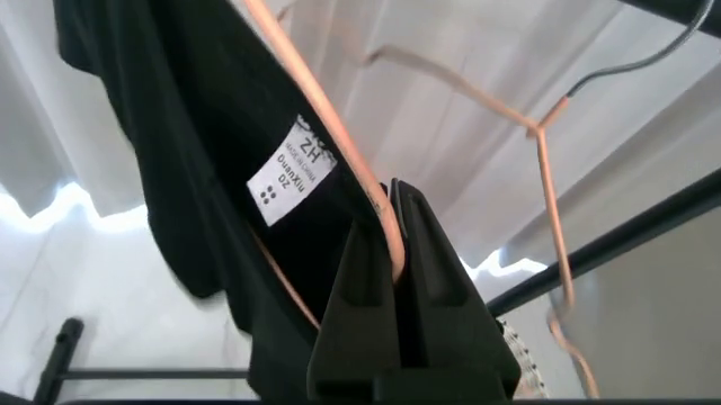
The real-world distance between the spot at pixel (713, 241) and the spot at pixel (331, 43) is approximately 45.7 inches.
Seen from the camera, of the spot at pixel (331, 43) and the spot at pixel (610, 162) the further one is the spot at pixel (610, 162).
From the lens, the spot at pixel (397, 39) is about 24.8 inches away.
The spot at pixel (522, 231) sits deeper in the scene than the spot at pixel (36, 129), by 14.1 inches.
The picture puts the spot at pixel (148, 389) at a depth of 34.6 inches.
